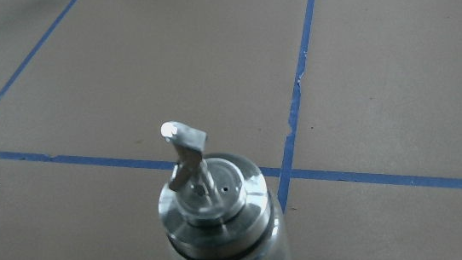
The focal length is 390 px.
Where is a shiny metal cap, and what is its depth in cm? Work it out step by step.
Position in the image: (215, 201)
Edges: (161, 191), (267, 195)
Apparent size = √((267 − 161)² + (195 − 191)²) = 106 px
Real size ≈ 4.9 cm
Depth = focal length × real size ÷ apparent size = 390 × 4.9 ÷ 106 = 18.0 cm
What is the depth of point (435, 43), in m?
0.464
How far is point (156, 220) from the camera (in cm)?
36.7
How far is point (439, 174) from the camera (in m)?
0.354
